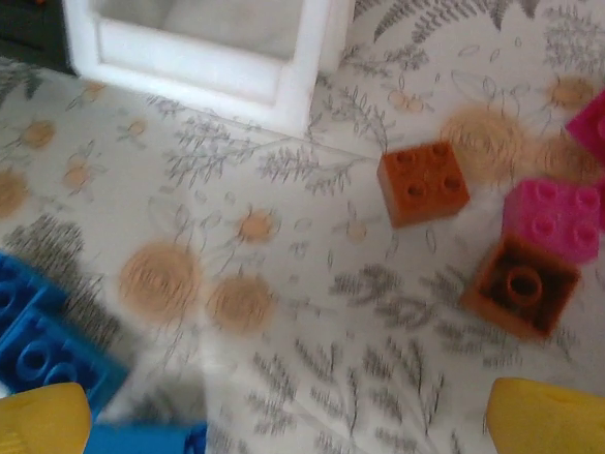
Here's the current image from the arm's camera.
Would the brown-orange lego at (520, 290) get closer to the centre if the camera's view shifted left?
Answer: no
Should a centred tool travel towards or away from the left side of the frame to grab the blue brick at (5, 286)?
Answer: towards
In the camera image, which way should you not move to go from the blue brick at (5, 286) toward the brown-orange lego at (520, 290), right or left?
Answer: left
